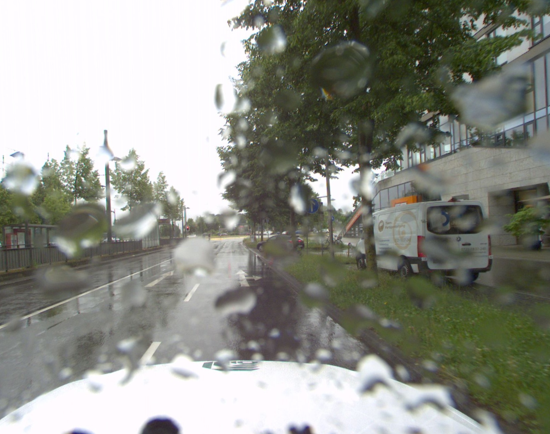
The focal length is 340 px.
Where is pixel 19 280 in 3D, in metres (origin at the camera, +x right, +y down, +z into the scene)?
(-9.25, 2.26, 10.85)

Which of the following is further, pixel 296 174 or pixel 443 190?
pixel 443 190

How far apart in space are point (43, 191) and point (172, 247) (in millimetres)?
29512

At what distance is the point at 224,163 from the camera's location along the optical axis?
1858 cm

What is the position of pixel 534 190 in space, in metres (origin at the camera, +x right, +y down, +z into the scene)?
(15.85, -1.55, 23.99)

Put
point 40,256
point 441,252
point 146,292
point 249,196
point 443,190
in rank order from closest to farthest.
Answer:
point 146,292, point 441,252, point 40,256, point 443,190, point 249,196

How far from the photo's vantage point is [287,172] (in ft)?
54.7

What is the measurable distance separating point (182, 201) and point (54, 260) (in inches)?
1312

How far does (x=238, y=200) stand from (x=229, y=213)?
26166 millimetres

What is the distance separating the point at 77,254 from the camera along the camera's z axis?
618 inches

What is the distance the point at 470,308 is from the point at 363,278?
2821 mm

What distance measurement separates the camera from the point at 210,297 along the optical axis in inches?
328

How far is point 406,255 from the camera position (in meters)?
10.4

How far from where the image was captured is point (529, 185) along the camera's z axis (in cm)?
2124

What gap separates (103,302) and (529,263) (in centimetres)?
2273

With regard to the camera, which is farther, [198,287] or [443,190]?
[443,190]

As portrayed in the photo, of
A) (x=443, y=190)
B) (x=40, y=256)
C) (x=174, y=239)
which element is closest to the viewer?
(x=40, y=256)

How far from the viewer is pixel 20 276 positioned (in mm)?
10873

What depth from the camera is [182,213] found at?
47.2 metres

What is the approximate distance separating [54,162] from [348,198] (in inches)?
591

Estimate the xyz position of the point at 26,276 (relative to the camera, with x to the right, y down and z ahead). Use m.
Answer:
(-9.29, 2.18, 11.26)

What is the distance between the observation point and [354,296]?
720 centimetres

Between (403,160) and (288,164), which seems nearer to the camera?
(403,160)
